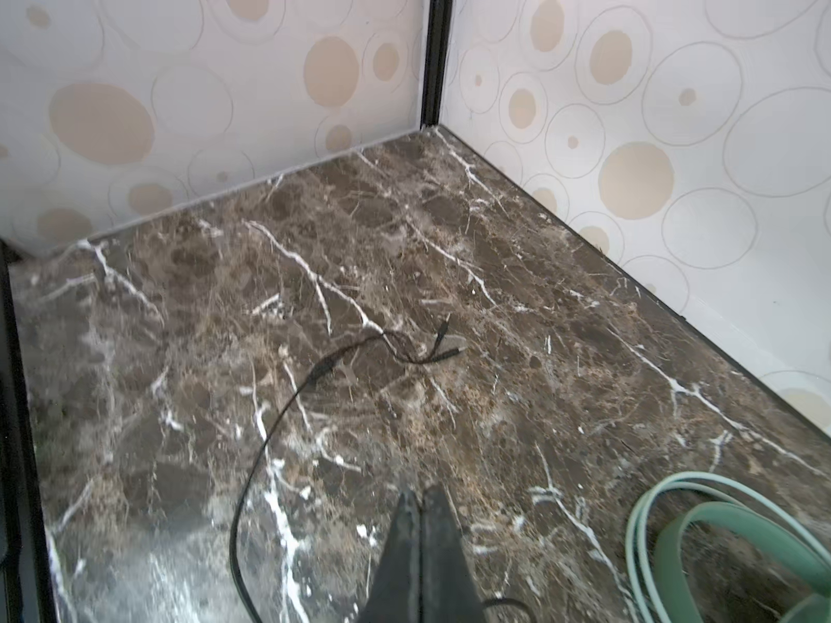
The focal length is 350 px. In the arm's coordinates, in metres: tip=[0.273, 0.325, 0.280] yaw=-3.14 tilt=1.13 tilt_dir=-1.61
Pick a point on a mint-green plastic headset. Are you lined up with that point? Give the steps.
Mint-green plastic headset: pixel (799, 554)
Going straight down, the gripper lands at: (391, 568)
Offset right in the image ~ 0.353 m
Offset up in the image ~ 0.006 m
Image right, in the arm's axes = (cos(yaw), sin(yaw)) = (cos(-3.14), sin(-3.14)) = (-1.000, -0.002)
Image up, in the arm's axes = (-sin(yaw), cos(yaw)) = (0.002, -1.000)
Move = offset right * image right + offset up * image up = 0.353 * (-1.000, -0.002) + 0.006 * (0.002, -1.000) = (-0.353, -0.007) m
New position = tip + move = (0.273, 0.325) + (-0.353, -0.007) = (-0.080, 0.318) m
Length of the move = sqrt((-0.353)**2 + (-0.007)**2) = 0.353 m
Lined up (within 0.02 m)? 0.353 >= 0.02, so no
